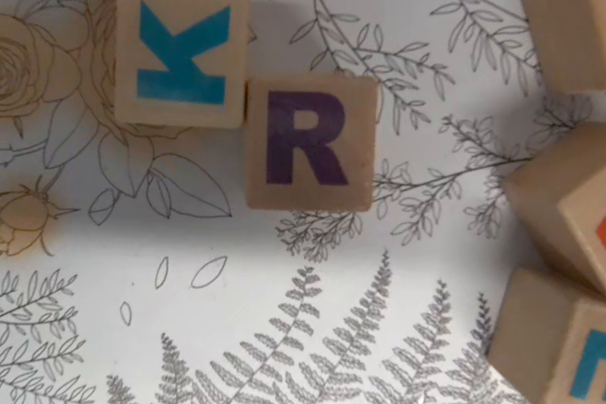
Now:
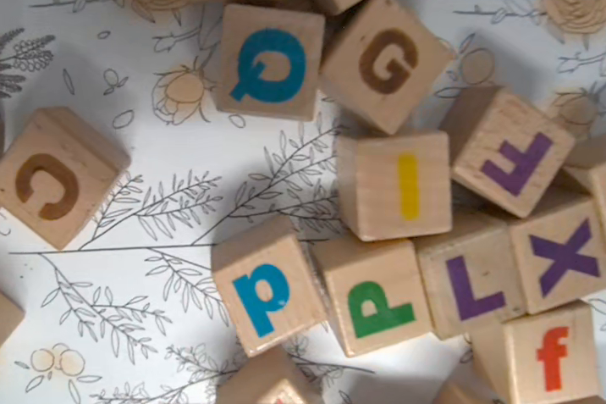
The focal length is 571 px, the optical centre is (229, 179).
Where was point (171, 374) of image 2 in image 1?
[444, 155]
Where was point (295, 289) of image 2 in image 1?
out of view
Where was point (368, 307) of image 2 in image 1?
out of view
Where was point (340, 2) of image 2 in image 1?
out of view
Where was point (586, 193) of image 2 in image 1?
out of view
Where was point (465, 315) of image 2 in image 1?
out of view
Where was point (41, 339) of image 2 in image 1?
hidden
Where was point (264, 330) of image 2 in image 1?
out of view
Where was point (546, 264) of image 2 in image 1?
out of view
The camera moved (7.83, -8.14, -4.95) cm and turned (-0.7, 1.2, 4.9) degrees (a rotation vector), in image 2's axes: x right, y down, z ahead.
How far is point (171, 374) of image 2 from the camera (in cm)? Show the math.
In image 1: (444, 155)
Lens distortion: small, but non-square pixels can throw off triangulation
Estimated depth ≈ 21.2 cm
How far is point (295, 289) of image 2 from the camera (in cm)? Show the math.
In image 1: out of view, so can't triangulate
Estimated depth ≈ 18.0 cm
